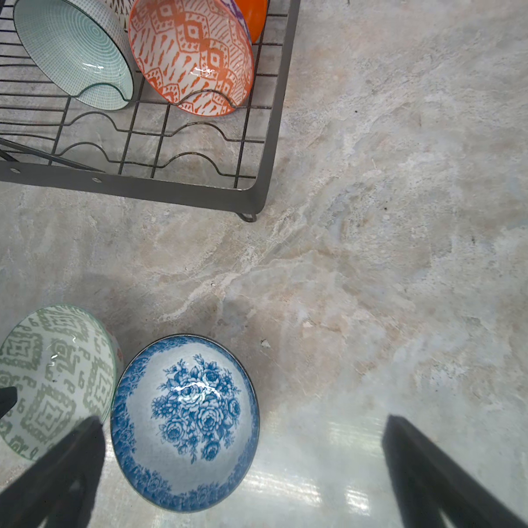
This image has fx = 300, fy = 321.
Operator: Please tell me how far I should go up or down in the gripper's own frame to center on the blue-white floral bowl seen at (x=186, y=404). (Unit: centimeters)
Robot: The gripper should go 14 centimeters down.
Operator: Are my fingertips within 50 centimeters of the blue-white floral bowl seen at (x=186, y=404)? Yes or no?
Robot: yes
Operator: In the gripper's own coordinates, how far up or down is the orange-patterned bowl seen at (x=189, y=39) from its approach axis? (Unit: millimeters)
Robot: Move the gripper 144 millimeters up.
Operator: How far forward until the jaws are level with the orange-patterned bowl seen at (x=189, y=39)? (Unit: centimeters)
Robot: Still 30 centimeters.
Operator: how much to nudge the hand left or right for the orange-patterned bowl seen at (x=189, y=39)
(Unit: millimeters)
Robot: 52 millimeters left, more or less.
